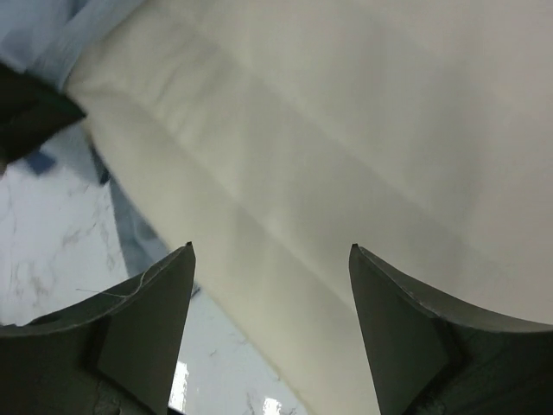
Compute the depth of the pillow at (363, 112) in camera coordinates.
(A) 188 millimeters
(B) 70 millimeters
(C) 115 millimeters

(A)

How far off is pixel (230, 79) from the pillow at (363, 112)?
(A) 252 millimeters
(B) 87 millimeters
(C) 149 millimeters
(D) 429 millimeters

(B)

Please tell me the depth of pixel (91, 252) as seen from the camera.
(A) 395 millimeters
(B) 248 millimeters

(A)

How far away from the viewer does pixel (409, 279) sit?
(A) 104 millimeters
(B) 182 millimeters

(A)

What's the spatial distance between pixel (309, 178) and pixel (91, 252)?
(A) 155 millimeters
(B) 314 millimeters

(B)

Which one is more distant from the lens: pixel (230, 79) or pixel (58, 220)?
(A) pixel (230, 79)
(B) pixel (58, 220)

(B)

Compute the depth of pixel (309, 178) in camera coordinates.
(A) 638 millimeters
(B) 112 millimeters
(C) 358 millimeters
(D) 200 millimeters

(D)

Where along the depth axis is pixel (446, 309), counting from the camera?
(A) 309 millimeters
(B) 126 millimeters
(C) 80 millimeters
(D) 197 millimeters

(C)

